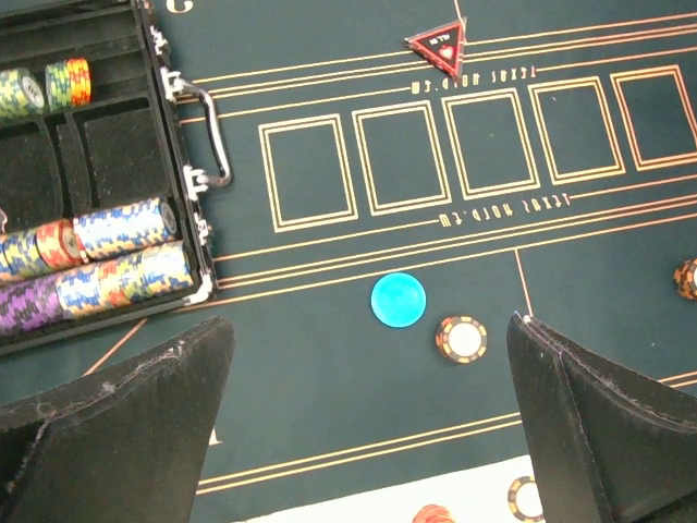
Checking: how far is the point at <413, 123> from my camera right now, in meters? 0.466
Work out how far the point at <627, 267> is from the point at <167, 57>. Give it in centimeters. 48.5
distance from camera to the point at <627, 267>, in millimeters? 435
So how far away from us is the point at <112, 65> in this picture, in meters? 0.465
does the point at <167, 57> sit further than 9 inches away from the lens Yes.
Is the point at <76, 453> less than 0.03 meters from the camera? No.
